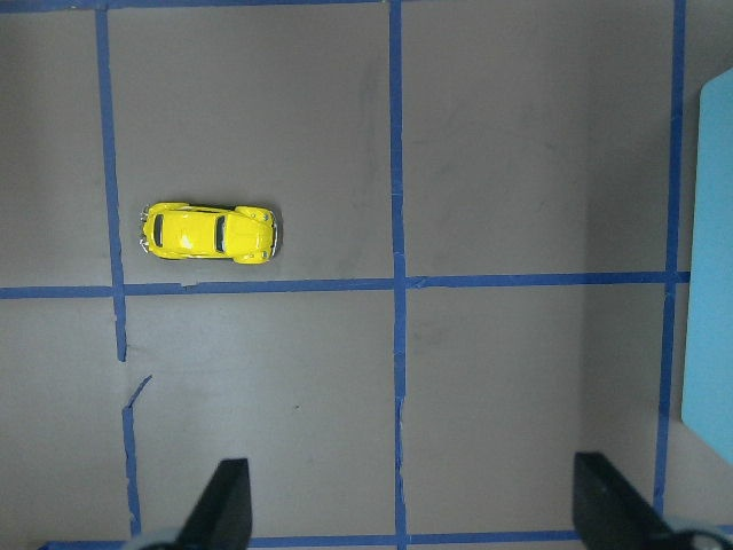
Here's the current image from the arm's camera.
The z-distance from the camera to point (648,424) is 47.9 cm.
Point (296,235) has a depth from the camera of 45.8 cm.
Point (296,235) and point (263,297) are 6.2 cm apart.
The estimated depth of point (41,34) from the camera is 43.6 cm.
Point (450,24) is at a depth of 43.6 cm.
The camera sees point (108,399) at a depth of 47.5 cm.
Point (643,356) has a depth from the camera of 47.2 cm.
